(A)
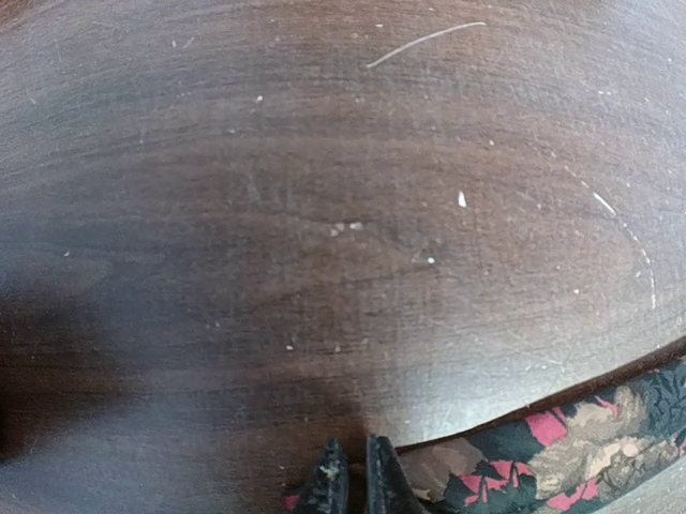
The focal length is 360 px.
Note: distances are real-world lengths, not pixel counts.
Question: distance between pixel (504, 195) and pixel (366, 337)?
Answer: 0.063 m

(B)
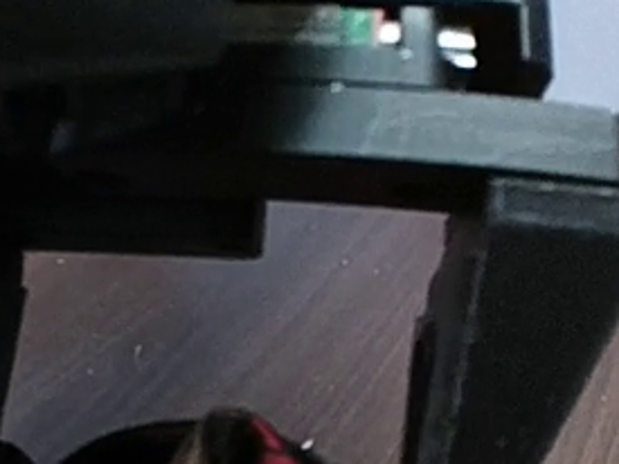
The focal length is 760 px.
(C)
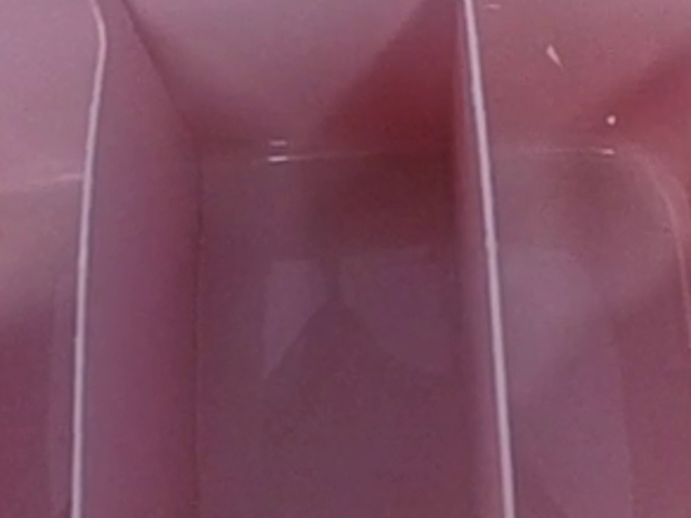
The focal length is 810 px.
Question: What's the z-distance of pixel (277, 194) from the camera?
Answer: 0.183 m

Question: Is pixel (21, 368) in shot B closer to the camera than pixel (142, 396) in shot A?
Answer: no

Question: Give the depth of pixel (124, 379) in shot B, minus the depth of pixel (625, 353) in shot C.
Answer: 0.088 m

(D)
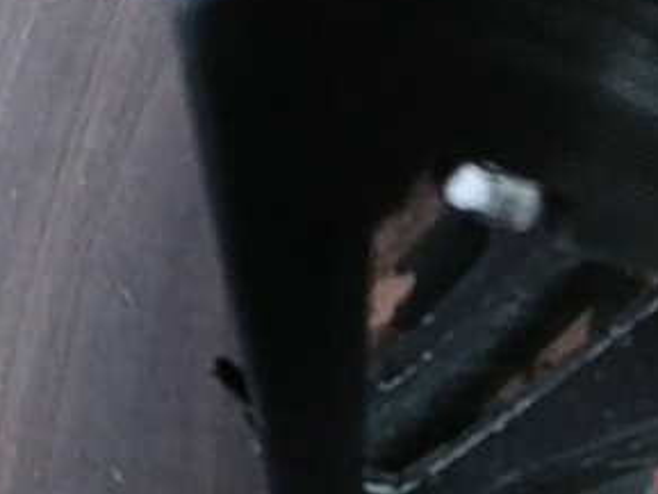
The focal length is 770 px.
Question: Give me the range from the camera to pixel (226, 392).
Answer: 0.131 m

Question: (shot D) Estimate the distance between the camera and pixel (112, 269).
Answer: 0.147 m

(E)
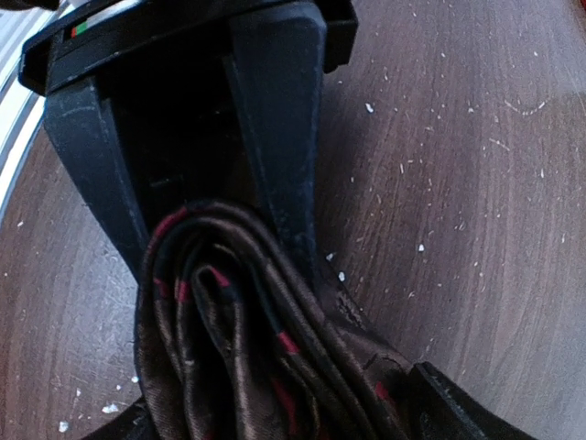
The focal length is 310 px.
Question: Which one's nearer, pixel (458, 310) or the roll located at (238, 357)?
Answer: the roll located at (238, 357)

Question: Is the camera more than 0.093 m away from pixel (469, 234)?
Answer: yes

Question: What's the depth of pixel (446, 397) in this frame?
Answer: 0.063 m

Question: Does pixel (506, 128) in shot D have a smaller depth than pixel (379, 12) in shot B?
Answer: yes

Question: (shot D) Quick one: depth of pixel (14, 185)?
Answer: 0.163 m

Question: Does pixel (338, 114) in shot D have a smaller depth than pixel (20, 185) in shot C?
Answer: yes

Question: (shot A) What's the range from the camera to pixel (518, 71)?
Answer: 0.112 m

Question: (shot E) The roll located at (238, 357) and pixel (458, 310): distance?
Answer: 0.123 m

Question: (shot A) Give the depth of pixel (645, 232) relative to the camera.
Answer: 0.112 m

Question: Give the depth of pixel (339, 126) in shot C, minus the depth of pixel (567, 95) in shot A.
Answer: 0.062 m

